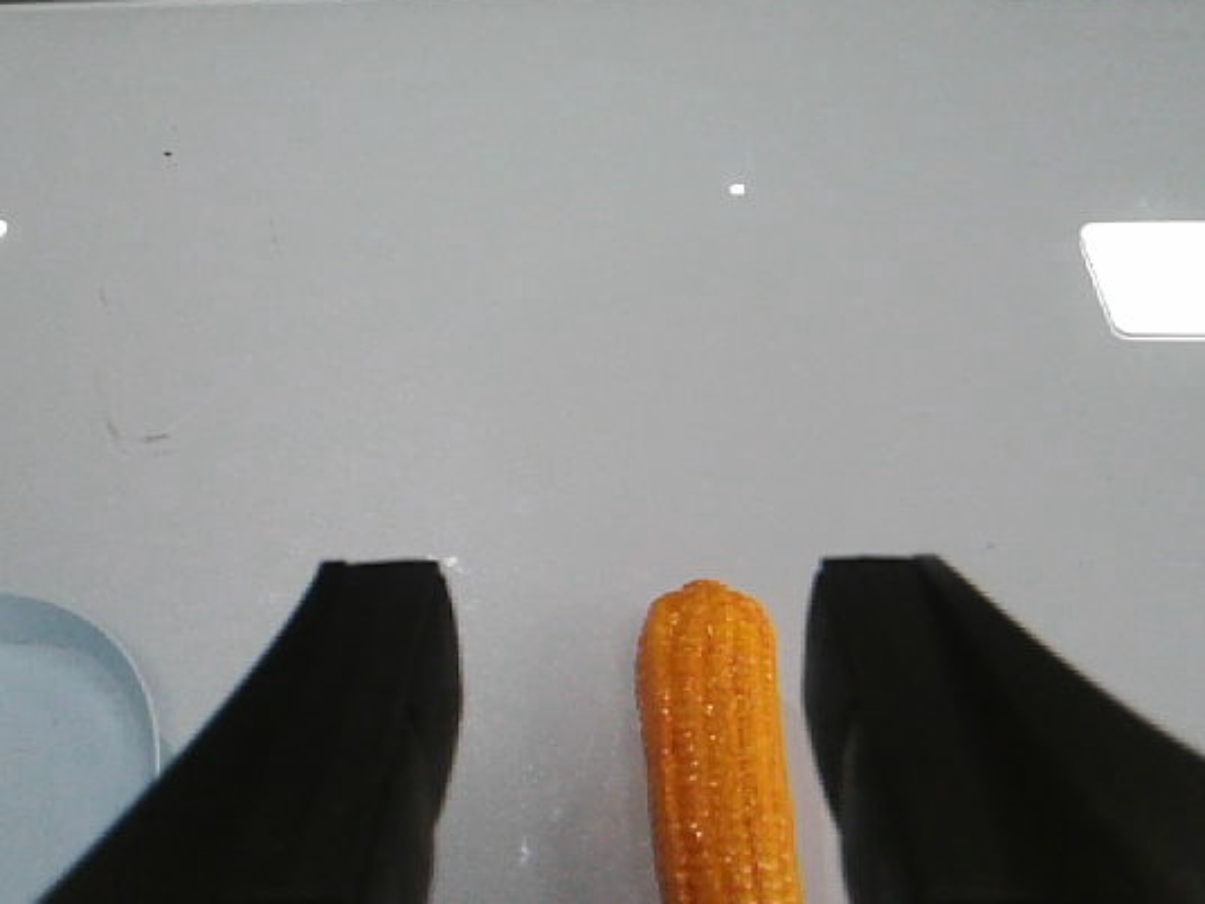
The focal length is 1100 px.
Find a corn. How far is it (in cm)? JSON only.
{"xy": [722, 740], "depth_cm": 33.0}
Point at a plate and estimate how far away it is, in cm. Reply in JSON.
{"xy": [5, 731], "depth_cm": 39.0}
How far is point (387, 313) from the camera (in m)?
0.536
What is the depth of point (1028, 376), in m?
0.484
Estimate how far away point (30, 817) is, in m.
0.368
